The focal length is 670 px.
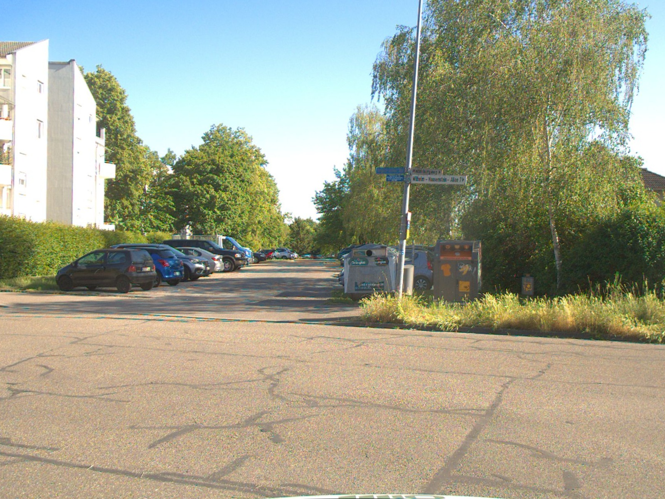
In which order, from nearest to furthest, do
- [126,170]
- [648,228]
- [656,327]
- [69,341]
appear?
[69,341] → [656,327] → [648,228] → [126,170]

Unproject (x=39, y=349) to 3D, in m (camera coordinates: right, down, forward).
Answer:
(-4.67, 1.52, 10.90)

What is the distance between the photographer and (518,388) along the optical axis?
774 cm

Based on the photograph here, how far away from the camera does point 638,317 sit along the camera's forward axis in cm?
1408

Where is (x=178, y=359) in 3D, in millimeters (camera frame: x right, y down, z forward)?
(-2225, 1529, 9835)

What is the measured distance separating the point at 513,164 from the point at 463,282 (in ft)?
12.5

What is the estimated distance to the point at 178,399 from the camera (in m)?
7.23

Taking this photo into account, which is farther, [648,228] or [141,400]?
[648,228]

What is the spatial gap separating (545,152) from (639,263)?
13.0ft

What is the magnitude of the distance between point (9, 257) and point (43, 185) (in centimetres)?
2368

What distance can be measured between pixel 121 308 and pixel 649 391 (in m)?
15.1

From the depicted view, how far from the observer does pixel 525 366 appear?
9.25 meters

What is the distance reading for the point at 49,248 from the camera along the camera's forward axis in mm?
33018

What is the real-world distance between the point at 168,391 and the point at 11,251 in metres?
24.7

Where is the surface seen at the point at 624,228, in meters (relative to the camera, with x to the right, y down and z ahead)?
(7.72, -0.52, 17.49)

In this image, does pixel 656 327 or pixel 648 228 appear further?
pixel 648 228

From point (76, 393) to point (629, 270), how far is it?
1462 cm

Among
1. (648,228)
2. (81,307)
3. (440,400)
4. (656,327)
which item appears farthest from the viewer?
(81,307)

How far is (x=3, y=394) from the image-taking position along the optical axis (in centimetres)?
744

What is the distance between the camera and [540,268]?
21.6 metres

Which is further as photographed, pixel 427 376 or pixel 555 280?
pixel 555 280

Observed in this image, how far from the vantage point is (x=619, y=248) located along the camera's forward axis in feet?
57.5

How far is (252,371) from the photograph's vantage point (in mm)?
8690
